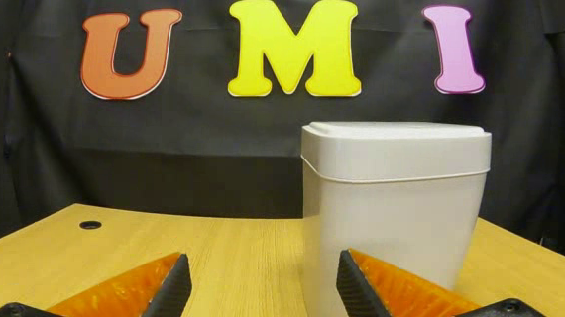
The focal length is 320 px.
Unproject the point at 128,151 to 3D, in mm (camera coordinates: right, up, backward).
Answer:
(-416, 15, -787)

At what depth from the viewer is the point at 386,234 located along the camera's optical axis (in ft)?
0.919

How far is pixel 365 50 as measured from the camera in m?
0.807

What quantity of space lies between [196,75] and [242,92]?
5.42 inches

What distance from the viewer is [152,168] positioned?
79.0 cm

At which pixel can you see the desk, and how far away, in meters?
[34, 263], 0.388 meters

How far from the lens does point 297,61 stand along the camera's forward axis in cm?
80.9

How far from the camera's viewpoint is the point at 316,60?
2.649 feet

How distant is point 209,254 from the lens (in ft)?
1.796

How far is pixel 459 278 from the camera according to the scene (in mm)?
412

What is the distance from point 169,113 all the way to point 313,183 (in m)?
0.600

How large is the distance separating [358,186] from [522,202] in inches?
35.40

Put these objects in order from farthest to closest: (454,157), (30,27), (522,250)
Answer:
1. (30,27)
2. (522,250)
3. (454,157)

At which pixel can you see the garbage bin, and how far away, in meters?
(394, 224), 0.278 meters

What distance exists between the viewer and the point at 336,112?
2.668ft

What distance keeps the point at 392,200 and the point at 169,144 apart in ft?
2.160

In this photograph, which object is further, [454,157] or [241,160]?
[241,160]

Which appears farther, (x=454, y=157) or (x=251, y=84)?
(x=251, y=84)

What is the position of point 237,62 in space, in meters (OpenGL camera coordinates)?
(-0.121, 0.291, -0.810)
